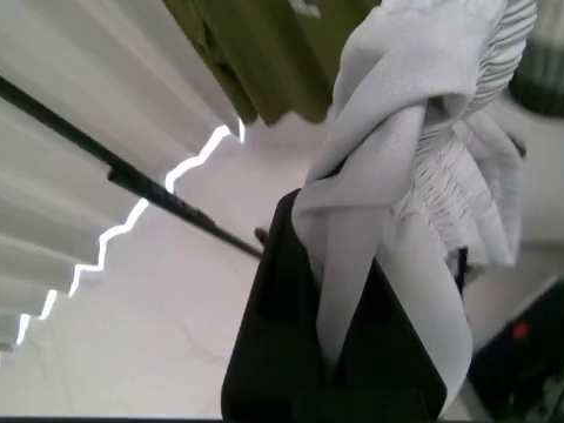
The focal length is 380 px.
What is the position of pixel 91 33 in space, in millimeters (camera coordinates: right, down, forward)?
(-542, -507, 1066)

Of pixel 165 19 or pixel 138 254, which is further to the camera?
pixel 138 254

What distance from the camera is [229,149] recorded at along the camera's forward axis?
1.532m

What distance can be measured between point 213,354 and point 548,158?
115.3 cm

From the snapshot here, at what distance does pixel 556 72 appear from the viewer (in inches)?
35.41

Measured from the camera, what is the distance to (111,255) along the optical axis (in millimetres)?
1562

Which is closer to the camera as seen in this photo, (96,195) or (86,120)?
(86,120)

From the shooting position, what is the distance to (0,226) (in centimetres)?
125.8

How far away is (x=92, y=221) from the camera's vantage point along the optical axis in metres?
1.506

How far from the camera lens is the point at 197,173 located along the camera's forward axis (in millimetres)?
1550

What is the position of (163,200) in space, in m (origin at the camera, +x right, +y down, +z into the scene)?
(-0.211, -0.019, 0.677)

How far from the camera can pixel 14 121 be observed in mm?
1093

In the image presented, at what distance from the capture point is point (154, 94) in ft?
4.259

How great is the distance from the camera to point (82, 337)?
145.2cm

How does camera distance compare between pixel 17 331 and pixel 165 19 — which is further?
pixel 17 331

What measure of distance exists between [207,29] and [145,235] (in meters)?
1.047

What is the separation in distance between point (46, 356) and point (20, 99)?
1407 mm

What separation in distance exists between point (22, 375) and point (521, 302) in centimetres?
175.1

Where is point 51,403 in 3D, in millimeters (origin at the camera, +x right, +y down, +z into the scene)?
(-860, 718, 1385)

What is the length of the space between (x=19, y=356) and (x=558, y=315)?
1851 mm

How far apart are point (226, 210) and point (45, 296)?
873 mm
